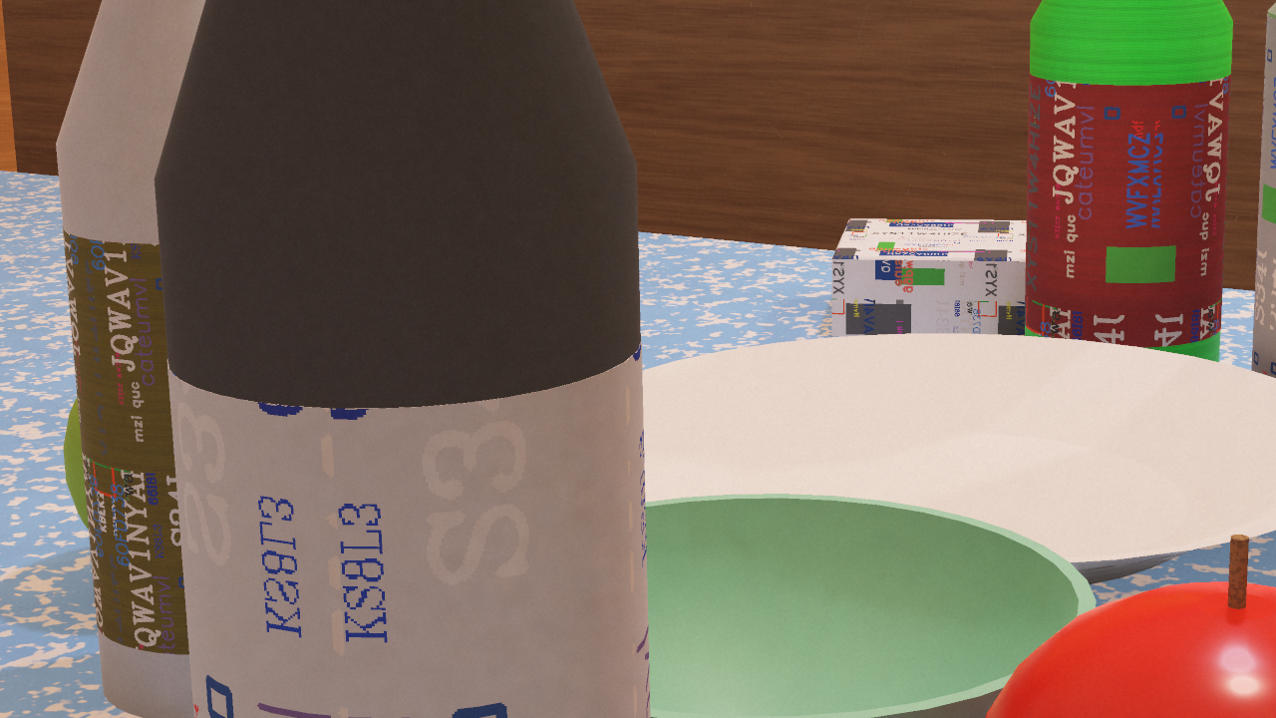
Point (1232, 337) is farther from the camera than the plate at pixel (981, 437) by 12.1 cm.
The box at pixel (929, 277) has a depth from the camera of 76.2 cm.
Along the camera's viewing axis, point (284, 402) is 26.7 cm out.
The estimated depth of point (452, 345) from the camera is 26.4 cm.
The camera sees point (1091, 711) at a depth of 31.2 cm.
